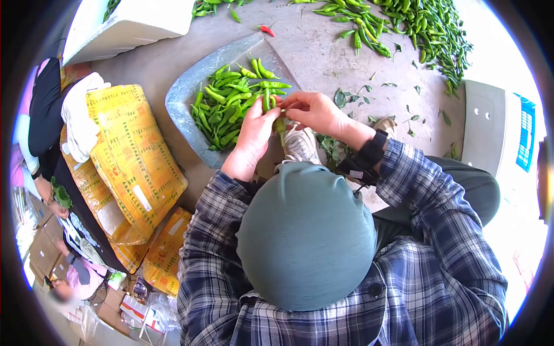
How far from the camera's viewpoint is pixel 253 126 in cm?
28.7

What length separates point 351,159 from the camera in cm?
28.5

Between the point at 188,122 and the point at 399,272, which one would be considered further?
the point at 188,122

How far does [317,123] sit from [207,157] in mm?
314

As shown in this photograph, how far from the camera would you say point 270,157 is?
519 mm

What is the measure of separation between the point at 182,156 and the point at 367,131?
0.59m

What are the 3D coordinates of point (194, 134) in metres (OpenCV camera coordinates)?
(-0.239, -0.127, 0.440)

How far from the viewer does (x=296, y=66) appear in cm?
41.9

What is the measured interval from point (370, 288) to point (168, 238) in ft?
2.06

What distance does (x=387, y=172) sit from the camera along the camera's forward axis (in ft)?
0.79

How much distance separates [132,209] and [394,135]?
2.556 feet

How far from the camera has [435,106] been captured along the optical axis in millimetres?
437

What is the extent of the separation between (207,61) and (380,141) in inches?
17.15

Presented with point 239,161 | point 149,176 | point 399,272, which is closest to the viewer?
point 399,272

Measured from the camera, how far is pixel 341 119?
0.845 feet

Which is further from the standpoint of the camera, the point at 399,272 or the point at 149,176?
the point at 149,176

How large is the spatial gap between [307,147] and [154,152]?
474mm

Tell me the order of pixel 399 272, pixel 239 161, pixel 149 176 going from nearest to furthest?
1. pixel 399 272
2. pixel 239 161
3. pixel 149 176

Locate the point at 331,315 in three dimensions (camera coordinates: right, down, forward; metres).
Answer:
(0.043, 0.113, 0.112)

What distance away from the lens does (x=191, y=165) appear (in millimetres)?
591

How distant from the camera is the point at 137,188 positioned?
1.229 feet

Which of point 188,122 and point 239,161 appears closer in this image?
point 239,161

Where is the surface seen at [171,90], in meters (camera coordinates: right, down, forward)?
(-0.282, -0.233, 0.352)
